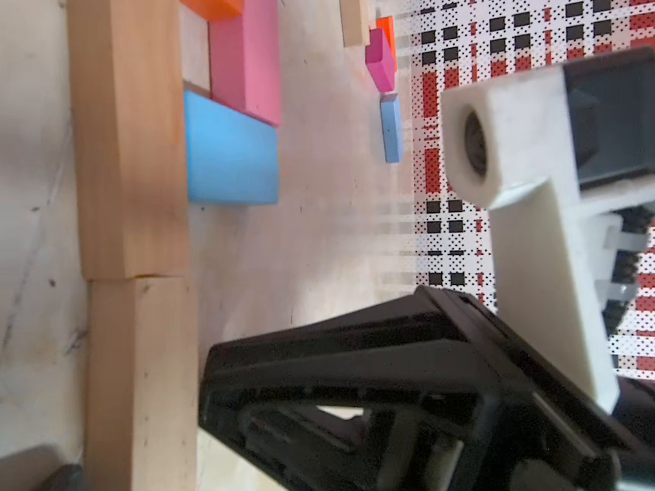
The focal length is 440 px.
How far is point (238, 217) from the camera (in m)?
0.168
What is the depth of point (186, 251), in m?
0.116
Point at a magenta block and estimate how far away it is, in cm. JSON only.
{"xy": [245, 55], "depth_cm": 14.7}
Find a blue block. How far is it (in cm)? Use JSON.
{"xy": [232, 144], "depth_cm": 13.8}
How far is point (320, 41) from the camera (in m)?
0.266
